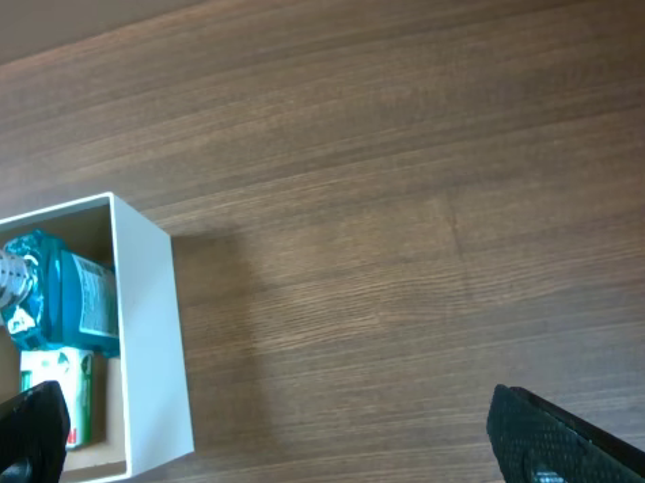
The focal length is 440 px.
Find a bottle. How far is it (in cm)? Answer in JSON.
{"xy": [50, 289], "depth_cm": 26.6}
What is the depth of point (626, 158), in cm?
36.2
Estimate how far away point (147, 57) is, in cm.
47.6
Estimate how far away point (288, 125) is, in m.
0.422
